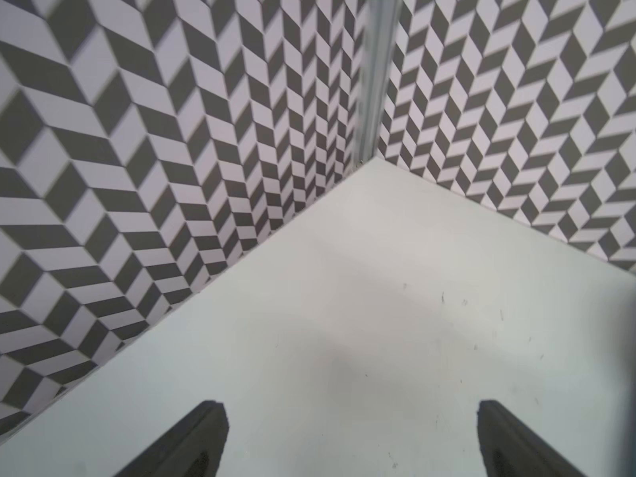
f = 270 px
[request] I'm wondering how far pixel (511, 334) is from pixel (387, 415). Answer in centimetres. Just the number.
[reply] 16.0
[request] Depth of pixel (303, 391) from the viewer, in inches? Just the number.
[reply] 8.5
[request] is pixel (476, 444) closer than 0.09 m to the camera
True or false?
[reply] False.
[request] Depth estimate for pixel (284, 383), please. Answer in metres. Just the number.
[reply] 0.222
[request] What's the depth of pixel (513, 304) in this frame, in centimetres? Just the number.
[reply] 29.8
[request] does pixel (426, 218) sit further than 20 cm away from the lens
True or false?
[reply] True.
